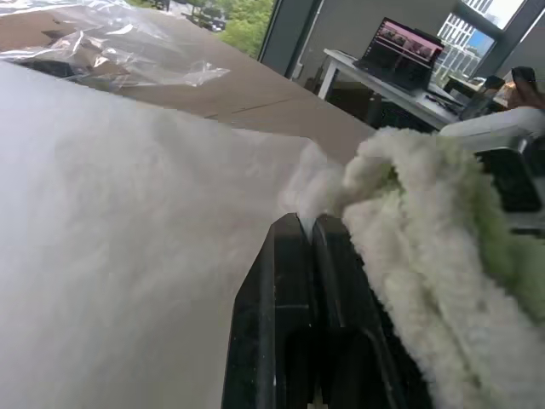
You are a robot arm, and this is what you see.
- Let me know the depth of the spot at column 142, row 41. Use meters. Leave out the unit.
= 0.392
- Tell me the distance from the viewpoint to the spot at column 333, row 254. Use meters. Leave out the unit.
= 0.066
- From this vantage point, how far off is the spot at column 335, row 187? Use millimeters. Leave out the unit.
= 90
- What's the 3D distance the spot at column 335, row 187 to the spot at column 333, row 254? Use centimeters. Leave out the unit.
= 2.8
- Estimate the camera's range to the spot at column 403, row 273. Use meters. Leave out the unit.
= 0.060
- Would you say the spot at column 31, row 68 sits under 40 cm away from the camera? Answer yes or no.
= yes
